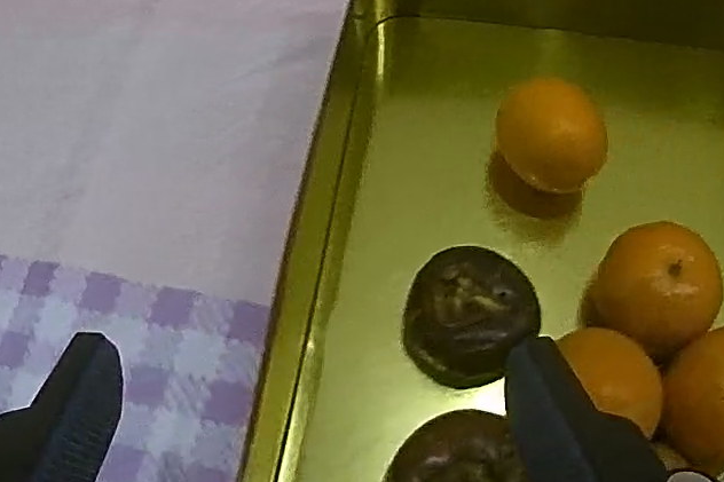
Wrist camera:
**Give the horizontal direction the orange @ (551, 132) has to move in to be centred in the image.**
left

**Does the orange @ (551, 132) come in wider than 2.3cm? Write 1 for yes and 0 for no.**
1

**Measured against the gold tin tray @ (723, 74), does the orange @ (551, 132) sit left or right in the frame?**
left

